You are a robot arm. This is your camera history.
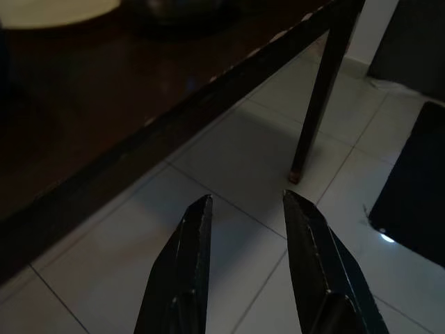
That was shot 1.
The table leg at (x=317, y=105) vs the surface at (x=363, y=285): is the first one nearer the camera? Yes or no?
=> no
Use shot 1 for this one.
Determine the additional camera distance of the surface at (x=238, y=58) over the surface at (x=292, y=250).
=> 206 millimetres
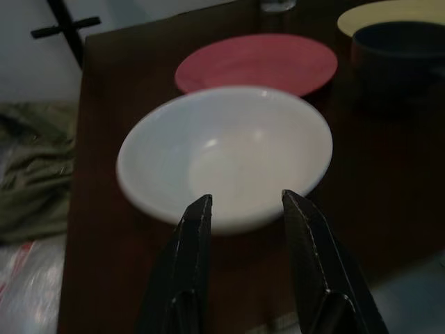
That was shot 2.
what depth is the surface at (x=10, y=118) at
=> 859 millimetres
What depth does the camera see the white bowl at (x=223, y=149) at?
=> 263 millimetres
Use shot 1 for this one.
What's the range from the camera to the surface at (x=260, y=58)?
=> 317 millimetres
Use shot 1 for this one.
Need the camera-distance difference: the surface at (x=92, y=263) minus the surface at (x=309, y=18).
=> 427 millimetres
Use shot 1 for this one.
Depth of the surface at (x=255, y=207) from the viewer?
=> 909 millimetres
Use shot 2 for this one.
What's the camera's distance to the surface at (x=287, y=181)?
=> 223 millimetres
